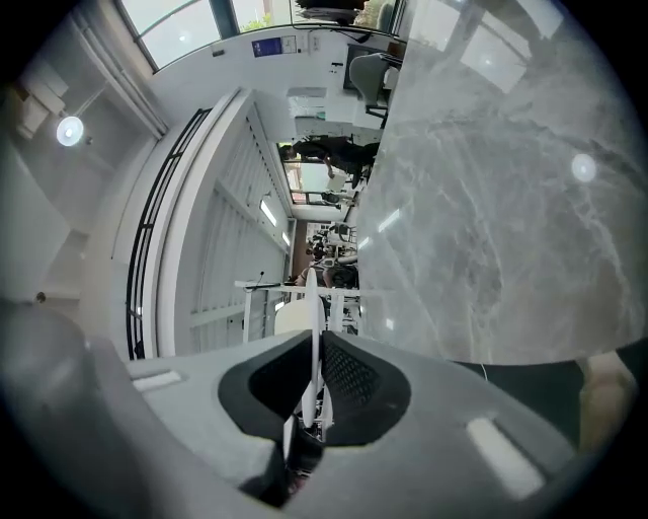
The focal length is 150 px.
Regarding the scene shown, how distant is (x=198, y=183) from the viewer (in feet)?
4.460

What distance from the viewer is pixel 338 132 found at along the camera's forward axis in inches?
93.44

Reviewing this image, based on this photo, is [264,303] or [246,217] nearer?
[264,303]

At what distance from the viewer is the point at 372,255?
596 mm

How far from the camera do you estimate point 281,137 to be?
9.534ft

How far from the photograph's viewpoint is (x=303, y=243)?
462.2cm

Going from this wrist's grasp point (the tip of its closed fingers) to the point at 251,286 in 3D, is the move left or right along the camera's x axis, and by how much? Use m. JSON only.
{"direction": "left", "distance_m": 0.620}

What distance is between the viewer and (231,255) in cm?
262.1

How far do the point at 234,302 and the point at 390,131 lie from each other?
335.6cm

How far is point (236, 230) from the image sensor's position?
2711 mm

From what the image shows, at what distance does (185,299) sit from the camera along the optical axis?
1310 millimetres

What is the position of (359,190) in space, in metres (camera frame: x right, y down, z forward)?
(1.143, -1.959, 4.179)

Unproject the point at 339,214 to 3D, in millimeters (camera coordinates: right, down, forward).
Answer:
(605, -1370, 4773)

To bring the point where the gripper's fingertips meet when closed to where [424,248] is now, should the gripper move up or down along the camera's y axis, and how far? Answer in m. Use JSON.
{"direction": "up", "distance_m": 0.069}

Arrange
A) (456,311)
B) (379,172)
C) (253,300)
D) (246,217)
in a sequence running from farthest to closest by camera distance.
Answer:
(246,217) → (253,300) → (379,172) → (456,311)

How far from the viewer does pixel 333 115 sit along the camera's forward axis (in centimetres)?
198.4

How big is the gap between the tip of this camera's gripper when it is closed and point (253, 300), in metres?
1.491

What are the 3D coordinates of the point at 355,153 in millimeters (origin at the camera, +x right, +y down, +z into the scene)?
(485, -1432, 1850)

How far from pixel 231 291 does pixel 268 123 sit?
3553mm

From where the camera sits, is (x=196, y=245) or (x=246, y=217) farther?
(x=246, y=217)

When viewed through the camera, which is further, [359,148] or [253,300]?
[359,148]

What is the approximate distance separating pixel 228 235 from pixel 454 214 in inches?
116.55

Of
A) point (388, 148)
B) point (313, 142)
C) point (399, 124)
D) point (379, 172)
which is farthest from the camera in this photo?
point (313, 142)

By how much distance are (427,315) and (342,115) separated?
301.0 cm

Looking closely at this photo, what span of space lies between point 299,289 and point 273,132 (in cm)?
348.1

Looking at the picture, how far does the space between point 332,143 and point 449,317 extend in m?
2.274

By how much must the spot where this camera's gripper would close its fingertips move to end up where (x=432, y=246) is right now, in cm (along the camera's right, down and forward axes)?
(21.3, -7.2, 13.7)
